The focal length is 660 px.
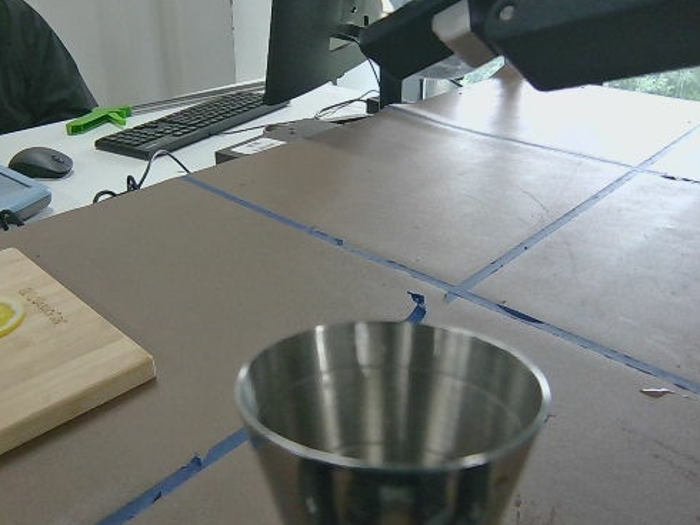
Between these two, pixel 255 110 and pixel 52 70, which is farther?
pixel 52 70

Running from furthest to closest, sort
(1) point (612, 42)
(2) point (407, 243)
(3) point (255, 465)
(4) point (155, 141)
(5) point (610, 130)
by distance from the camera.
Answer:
1. (4) point (155, 141)
2. (5) point (610, 130)
3. (2) point (407, 243)
4. (3) point (255, 465)
5. (1) point (612, 42)

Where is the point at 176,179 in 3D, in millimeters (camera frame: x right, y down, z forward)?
(-208, -100, 786)

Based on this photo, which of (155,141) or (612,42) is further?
(155,141)

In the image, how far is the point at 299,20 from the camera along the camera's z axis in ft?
3.11

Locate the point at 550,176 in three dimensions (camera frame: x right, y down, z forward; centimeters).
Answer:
(24.2, -10.5, 80.7)

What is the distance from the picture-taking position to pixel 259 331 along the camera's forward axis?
506 mm

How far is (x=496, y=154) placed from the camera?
0.88m

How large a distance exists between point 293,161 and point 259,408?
718 millimetres

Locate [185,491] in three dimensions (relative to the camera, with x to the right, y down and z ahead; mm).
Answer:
(-91, 126, 367)

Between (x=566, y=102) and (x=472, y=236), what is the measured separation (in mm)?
582

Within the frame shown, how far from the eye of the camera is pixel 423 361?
0.17 metres

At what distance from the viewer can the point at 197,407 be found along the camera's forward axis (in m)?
0.43

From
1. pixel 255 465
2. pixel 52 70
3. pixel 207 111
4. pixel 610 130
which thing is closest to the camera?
pixel 255 465

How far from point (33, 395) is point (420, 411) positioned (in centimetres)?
32.6

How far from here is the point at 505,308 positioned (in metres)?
0.54

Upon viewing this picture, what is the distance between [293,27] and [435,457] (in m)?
0.87

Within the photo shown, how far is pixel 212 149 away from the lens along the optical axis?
47.67 inches

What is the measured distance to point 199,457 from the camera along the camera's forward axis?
38.9 centimetres

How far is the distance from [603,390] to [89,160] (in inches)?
38.43

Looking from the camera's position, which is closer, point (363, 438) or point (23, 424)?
point (363, 438)

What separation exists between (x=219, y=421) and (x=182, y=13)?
7.504 ft

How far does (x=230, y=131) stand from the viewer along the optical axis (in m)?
1.30
